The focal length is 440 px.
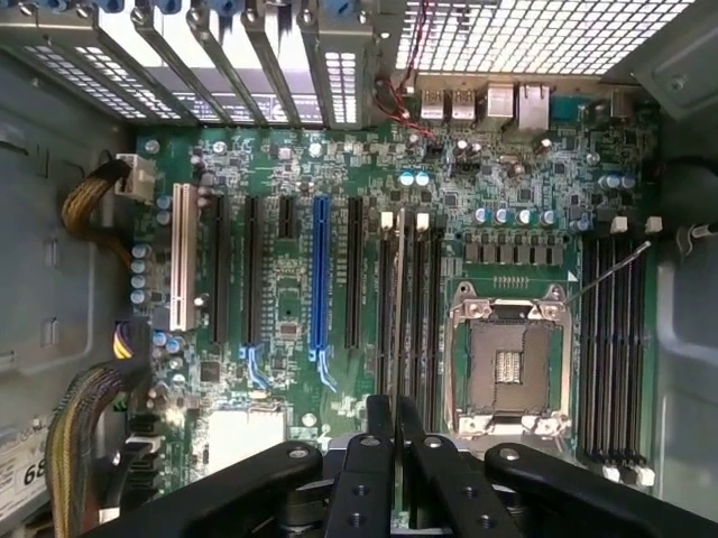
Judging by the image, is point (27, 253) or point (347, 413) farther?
point (347, 413)

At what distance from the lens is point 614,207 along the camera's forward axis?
0.269 meters

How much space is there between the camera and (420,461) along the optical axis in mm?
99

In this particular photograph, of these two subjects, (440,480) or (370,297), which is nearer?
(440,480)

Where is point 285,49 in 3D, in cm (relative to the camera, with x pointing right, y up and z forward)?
(-3.0, 9.1, 17.8)

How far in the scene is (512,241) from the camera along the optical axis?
0.269m

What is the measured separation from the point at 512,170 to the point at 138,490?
293 millimetres

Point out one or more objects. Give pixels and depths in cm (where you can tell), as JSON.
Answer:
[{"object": "CPU socket", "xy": [505, 359], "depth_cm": 26.9}, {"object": "ram", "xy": [401, 291]}]

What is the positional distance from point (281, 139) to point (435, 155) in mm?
95

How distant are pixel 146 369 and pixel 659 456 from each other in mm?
298

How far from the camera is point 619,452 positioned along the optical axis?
0.266m

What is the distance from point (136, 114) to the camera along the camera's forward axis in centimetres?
25.1

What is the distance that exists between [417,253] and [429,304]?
0.031 meters

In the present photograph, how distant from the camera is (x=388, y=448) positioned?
105mm

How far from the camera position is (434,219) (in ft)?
0.879

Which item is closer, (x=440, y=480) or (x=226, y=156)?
(x=440, y=480)

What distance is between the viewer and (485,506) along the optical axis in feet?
0.256

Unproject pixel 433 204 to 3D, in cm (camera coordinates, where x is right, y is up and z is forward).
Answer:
(4.6, 4.2, 26.9)
